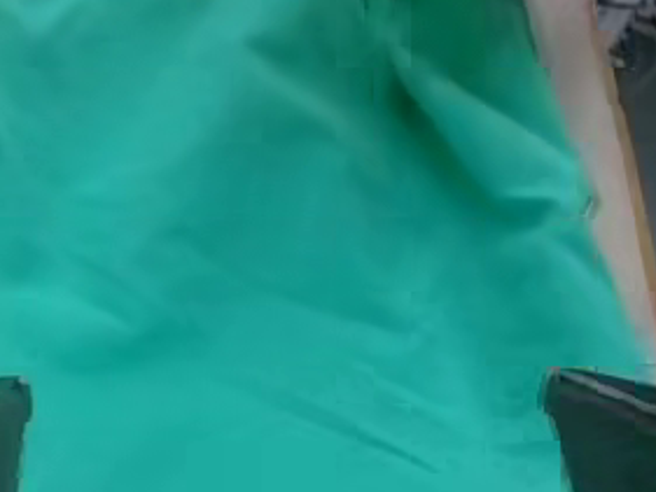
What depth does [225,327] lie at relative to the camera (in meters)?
0.21

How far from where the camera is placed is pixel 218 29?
259mm

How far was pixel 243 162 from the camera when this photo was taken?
234mm

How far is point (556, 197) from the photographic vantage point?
0.797 ft

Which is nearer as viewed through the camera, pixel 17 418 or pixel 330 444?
pixel 17 418

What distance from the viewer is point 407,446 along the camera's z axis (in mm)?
201

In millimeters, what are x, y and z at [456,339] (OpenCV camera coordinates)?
(30, 23, 226)

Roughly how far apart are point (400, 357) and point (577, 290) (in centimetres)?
4.7

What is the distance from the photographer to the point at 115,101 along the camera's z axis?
23.9cm

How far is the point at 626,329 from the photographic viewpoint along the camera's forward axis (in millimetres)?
227

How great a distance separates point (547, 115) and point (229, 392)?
0.421ft

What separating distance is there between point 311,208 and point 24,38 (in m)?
0.09

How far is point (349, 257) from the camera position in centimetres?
23.1

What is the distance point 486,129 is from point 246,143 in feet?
0.21

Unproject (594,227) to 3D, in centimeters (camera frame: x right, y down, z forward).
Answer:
(7.0, -0.4, 25.9)

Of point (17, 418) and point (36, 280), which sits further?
point (36, 280)

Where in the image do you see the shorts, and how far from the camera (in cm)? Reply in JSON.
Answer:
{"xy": [143, 306], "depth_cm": 20.4}
